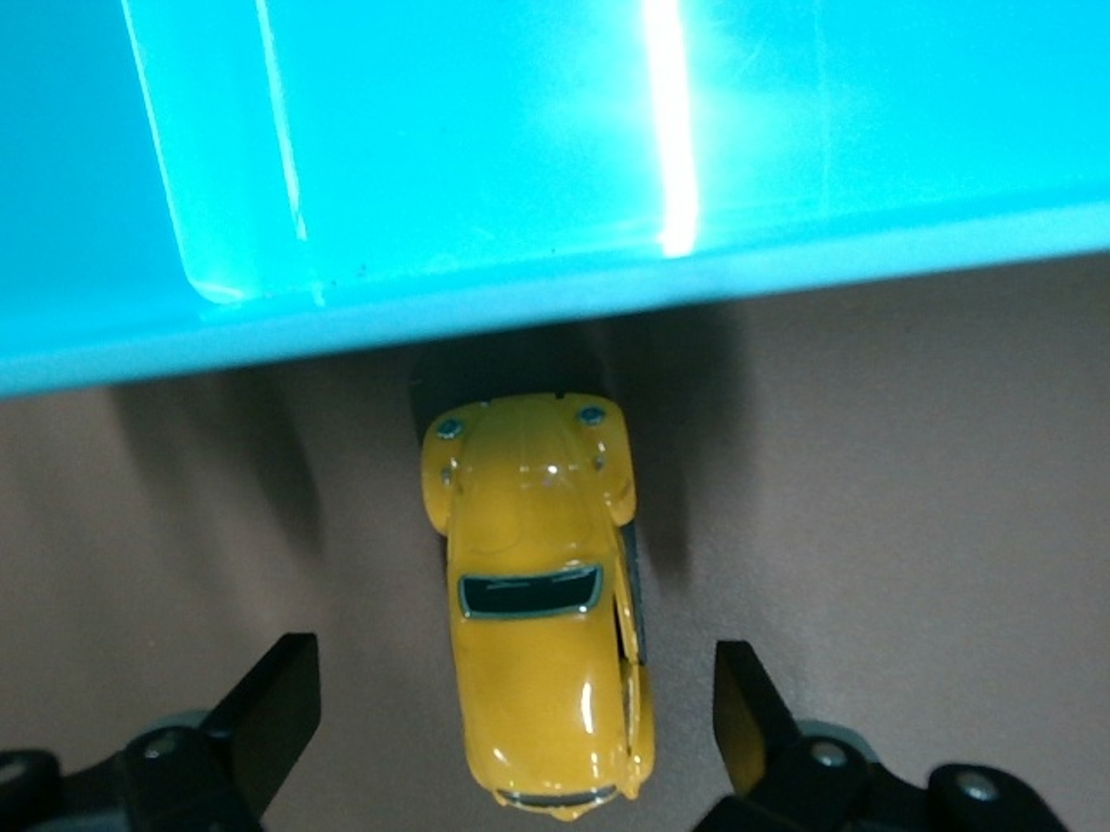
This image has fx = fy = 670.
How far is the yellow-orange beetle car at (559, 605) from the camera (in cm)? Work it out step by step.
Real span ~ 4.0 cm
Edges: (451, 617), (635, 597)
Apparent span = sqrt((635 - 451)**2 + (617 - 597)**2) = 185 px
Distance = focal length * real span / apparent span = 670 * 4.0 / 185 = 14.5 cm
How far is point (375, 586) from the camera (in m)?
0.173
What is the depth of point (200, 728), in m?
0.116
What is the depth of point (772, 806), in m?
0.092
